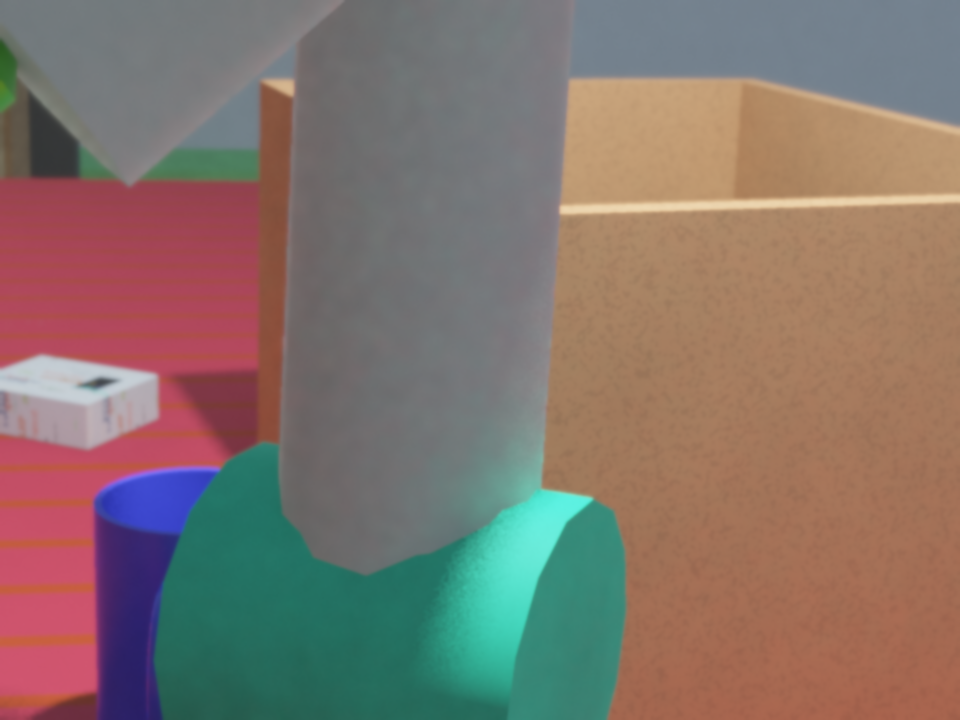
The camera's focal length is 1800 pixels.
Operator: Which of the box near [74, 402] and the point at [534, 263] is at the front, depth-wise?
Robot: That would be the point at [534, 263].
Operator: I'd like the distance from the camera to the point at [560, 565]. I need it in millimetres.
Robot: 506 millimetres from the camera.
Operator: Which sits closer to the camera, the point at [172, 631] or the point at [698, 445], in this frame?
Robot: The point at [172, 631] is the nearer one.
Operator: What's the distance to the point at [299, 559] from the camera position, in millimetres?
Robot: Somewhere near 513 millimetres.
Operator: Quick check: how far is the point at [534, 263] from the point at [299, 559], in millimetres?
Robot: 107 millimetres or so.
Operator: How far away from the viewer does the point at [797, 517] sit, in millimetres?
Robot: 685 millimetres from the camera.
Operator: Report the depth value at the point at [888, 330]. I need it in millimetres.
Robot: I'd estimate 677 millimetres.
